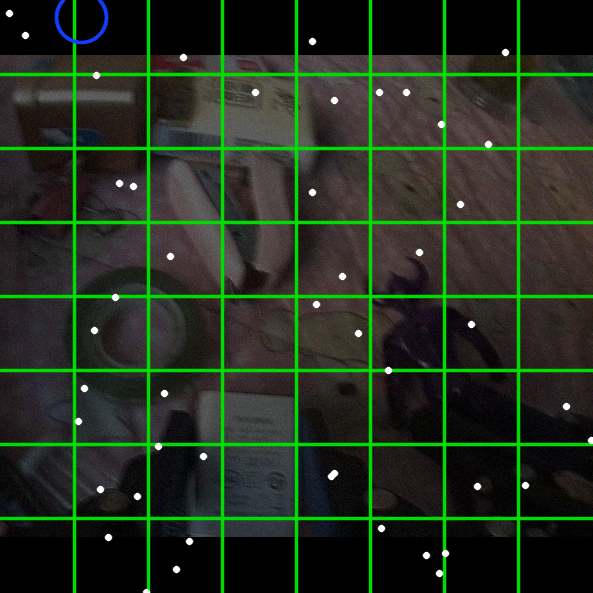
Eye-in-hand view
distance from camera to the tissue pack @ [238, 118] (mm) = 169
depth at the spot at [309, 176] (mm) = 198
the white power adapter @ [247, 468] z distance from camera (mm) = 102
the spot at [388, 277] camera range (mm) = 182
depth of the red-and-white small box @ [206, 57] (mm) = 207
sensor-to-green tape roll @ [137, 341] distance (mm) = 133
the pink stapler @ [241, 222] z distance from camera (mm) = 147
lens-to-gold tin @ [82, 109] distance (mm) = 131
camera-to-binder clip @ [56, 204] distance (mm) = 138
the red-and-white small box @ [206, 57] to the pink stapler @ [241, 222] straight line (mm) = 132
